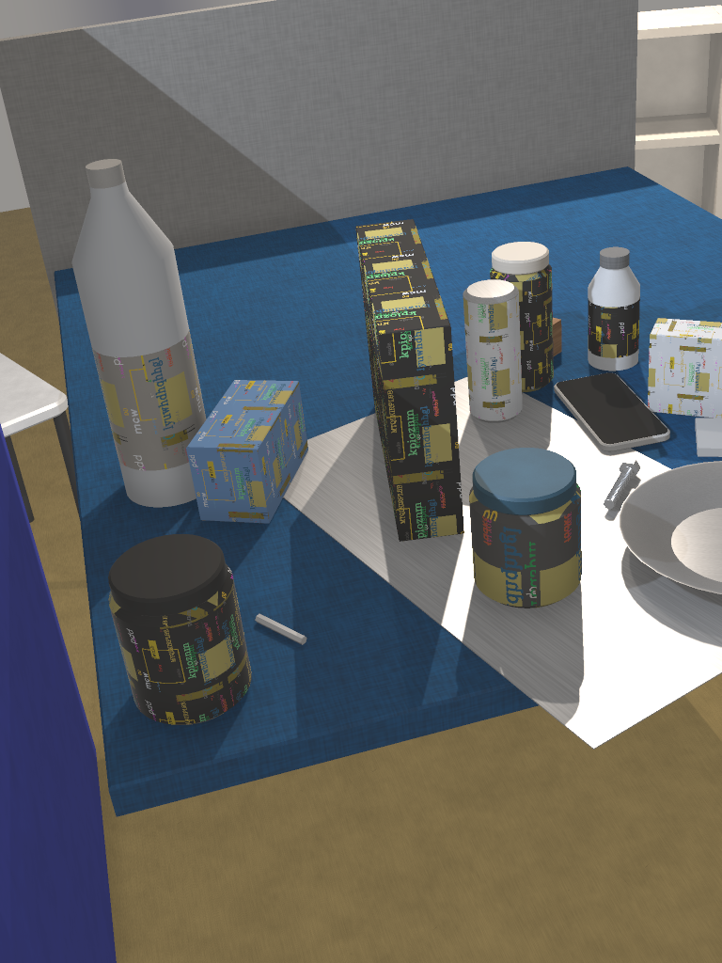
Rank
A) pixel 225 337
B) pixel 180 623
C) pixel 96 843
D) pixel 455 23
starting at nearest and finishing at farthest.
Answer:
pixel 180 623 < pixel 225 337 < pixel 455 23 < pixel 96 843

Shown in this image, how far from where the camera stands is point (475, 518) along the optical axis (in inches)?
35.14

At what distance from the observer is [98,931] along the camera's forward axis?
5.325 ft

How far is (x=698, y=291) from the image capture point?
140.1 centimetres

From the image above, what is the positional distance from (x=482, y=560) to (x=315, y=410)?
38.5 centimetres

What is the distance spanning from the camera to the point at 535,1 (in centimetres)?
168.1

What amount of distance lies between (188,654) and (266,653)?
0.360 ft

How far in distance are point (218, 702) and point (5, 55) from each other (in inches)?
42.16

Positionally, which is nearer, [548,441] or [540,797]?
[548,441]

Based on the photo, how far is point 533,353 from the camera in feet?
3.91

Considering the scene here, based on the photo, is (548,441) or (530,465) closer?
(530,465)

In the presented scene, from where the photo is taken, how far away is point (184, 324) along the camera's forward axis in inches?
40.99

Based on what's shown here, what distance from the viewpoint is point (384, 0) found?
162.7cm

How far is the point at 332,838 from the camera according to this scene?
6.280 feet

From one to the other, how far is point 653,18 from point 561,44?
606 millimetres

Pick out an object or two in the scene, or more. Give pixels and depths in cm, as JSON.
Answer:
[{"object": "box", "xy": [412, 380], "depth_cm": 92.9}]

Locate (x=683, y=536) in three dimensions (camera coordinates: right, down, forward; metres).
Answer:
(0.266, 0.045, 0.965)

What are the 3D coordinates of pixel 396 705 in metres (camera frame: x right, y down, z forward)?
(0.025, 0.159, 0.832)
